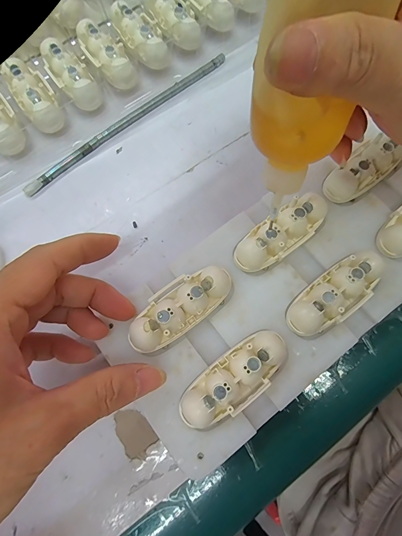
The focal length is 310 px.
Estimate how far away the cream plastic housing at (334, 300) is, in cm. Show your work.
Endpoints: (291, 330), (381, 257)
Physical size: about 6.3 cm
Size in the image = sqrt((381 - 291)^2 + (330 - 257)^2) = 116 px
Depth = focal length * physical size / size in the image = 310 * 6.3 / 116 = 16.8 cm
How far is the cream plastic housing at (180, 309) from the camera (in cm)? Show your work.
Endpoints: (131, 345), (225, 270)
Physical size: about 6.6 cm
Size in the image = sqrt((225 - 131)^2 + (345 - 270)^2) = 120 px
Depth = focal length * physical size / size in the image = 310 * 6.6 / 120 = 17.1 cm
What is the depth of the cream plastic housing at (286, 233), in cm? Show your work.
Endpoints: (238, 265), (325, 200)
Physical size: about 6.3 cm
Size in the image = sqrt((325 - 238)^2 + (265 - 200)^2) = 109 px
Depth = focal length * physical size / size in the image = 310 * 6.3 / 109 = 17.9 cm
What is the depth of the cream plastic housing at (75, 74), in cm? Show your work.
Endpoints: (41, 42), (100, 107)
Physical size: about 6.4 cm
Size in the image = sqrt((100 - 41)^2 + (107 - 42)^2) = 88 px
Depth = focal length * physical size / size in the image = 310 * 6.4 / 88 = 22.5 cm
